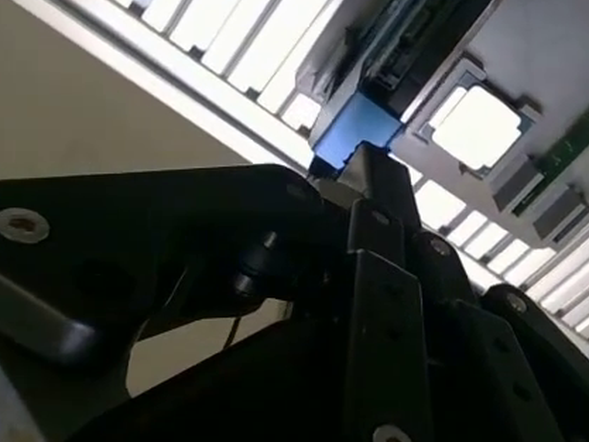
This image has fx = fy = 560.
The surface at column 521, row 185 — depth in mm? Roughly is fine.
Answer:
The depth is 325 millimeters.
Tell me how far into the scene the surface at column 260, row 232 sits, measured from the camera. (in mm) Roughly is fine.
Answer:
I'd say 105 millimeters.
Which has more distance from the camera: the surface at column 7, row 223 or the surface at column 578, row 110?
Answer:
The surface at column 578, row 110 is further away.
